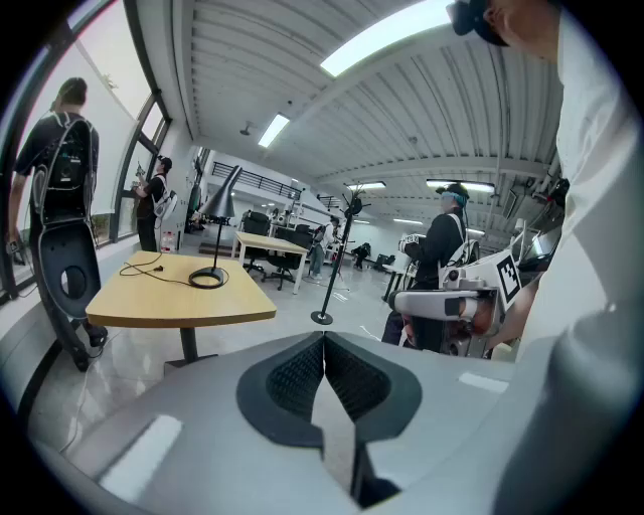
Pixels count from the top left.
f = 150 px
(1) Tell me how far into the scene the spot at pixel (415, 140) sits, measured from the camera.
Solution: 1.7m.
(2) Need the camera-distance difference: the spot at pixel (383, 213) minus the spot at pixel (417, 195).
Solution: 1.3m.
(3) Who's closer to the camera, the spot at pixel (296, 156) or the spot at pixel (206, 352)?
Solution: The spot at pixel (206, 352).
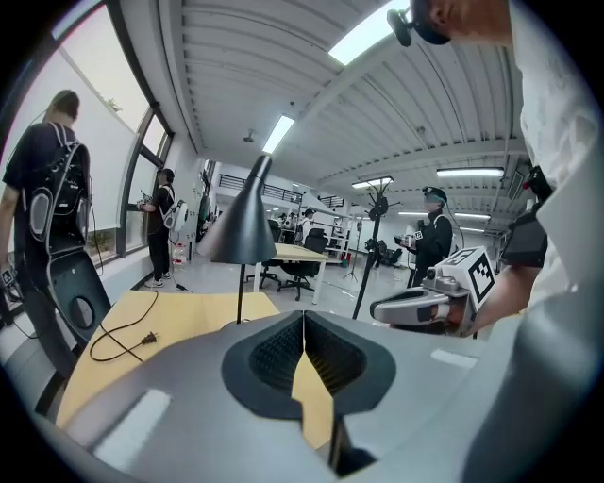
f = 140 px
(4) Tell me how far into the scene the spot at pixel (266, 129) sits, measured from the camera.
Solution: 2.2m.
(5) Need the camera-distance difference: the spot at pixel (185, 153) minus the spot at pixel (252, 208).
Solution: 1.9m.
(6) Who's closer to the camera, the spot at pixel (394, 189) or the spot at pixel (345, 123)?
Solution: The spot at pixel (345, 123).
